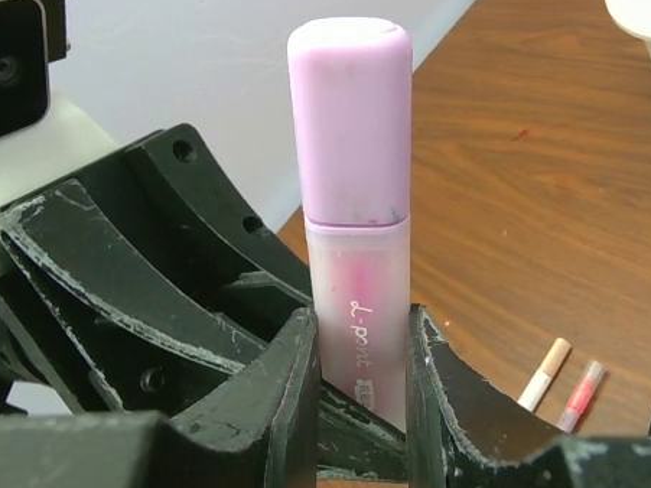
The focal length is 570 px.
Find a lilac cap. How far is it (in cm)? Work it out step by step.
Pixel: (351, 65)
Edges: (295, 122), (410, 122)
Apparent size = 410 - 295 = 115 px
True size ≈ 2.3 cm
Distance from the camera = focal length × true size / apparent size = 570 × 2.3 / 115 = 11.4 cm
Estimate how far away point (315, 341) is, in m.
0.122
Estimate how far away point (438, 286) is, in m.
0.543
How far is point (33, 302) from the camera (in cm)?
15.8
